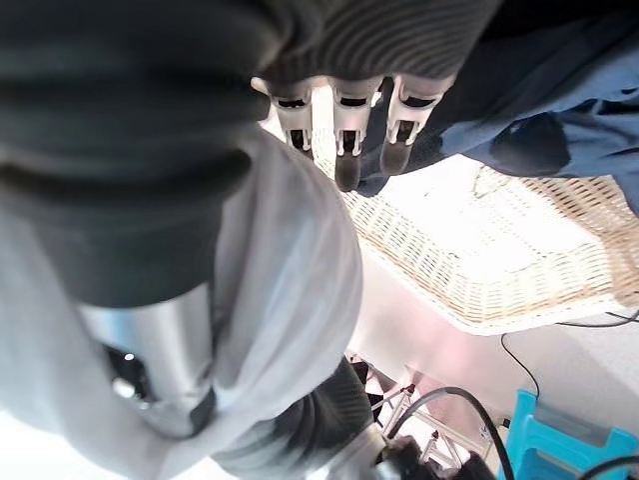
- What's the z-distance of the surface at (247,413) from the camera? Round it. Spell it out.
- ten centimetres
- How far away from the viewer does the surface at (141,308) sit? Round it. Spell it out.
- six centimetres
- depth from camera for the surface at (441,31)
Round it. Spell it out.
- seven centimetres
